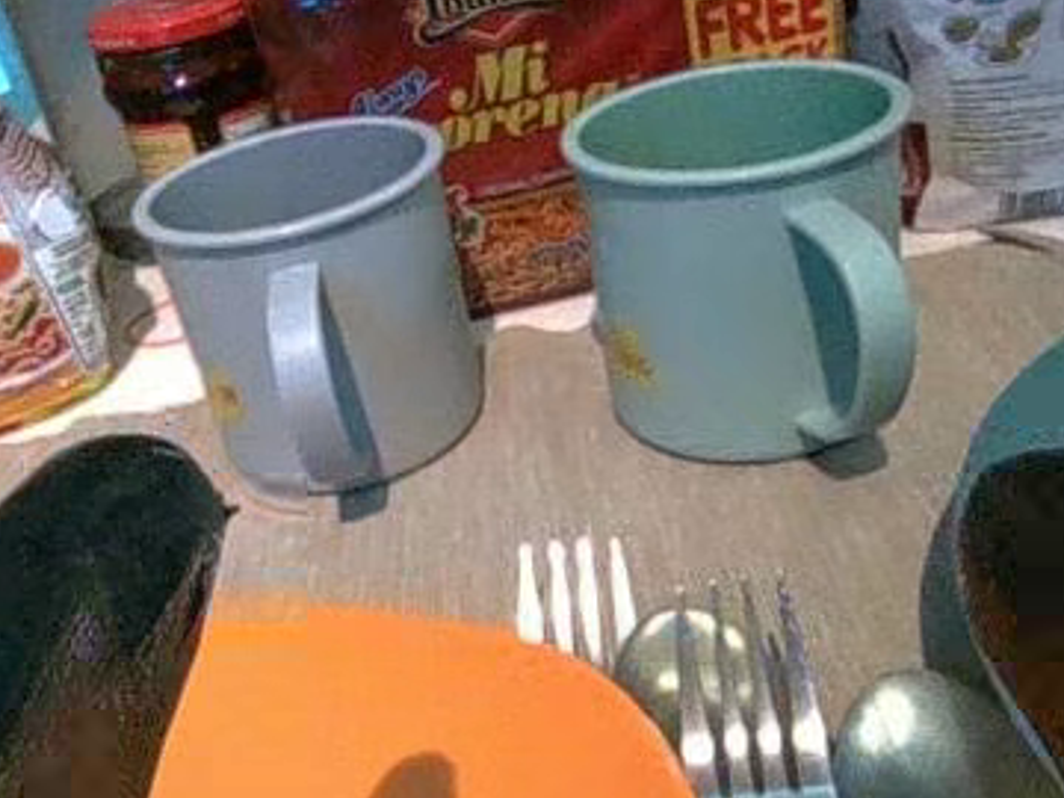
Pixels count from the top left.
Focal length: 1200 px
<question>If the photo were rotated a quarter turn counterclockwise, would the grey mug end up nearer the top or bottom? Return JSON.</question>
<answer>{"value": "bottom"}</answer>
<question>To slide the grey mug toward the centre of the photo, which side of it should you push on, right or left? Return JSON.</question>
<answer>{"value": "left"}</answer>
